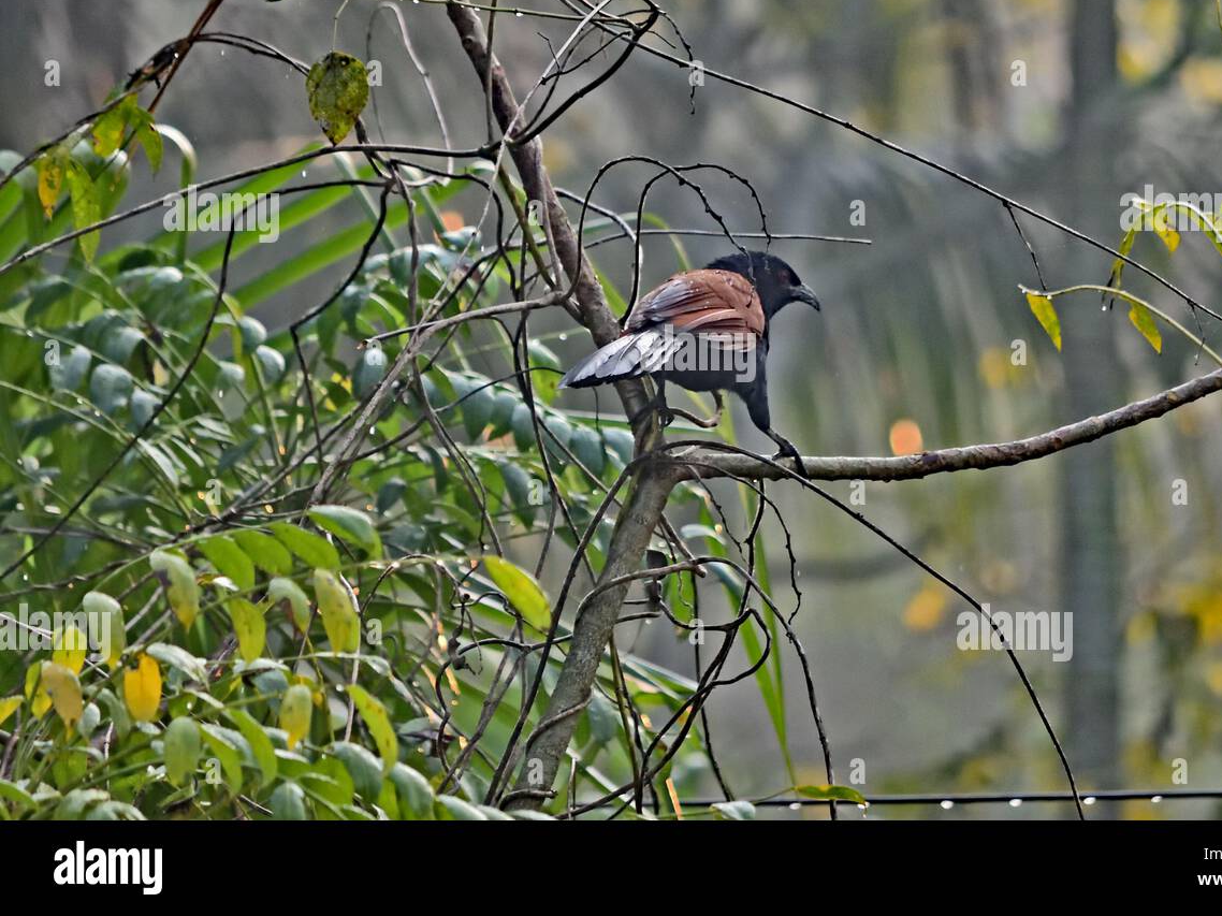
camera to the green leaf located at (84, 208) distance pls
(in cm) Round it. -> 232 centimetres.
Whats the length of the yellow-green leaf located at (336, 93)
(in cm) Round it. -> 10 centimetres.
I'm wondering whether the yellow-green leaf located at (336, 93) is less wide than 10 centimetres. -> Yes.
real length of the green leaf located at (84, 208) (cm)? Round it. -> 12 centimetres.
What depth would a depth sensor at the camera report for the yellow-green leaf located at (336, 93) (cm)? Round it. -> 219 centimetres.
